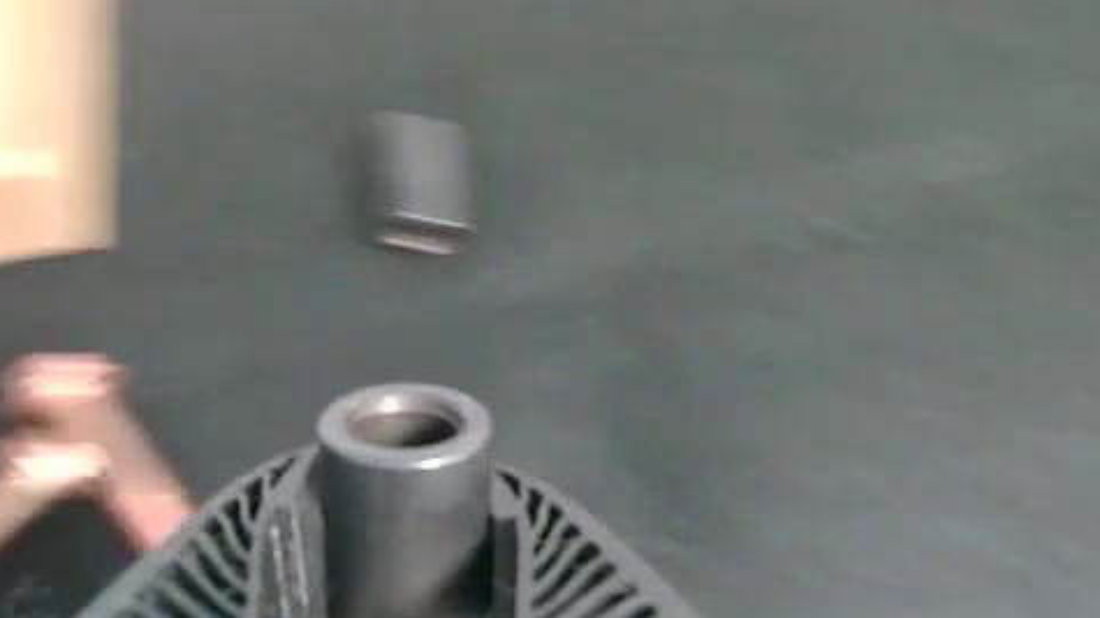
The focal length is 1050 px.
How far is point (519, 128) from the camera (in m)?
0.308
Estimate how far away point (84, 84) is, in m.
0.324
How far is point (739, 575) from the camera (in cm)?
25.0
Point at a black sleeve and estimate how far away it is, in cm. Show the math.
Location: (399, 572)
Edges: (325, 557), (478, 557)
Apparent span = 478 − 325 = 153 px
Actual span ≈ 1.8 cm
Depth = focal length × actual span ÷ apparent span = 1050 × 1.8 ÷ 153 = 12.4 cm
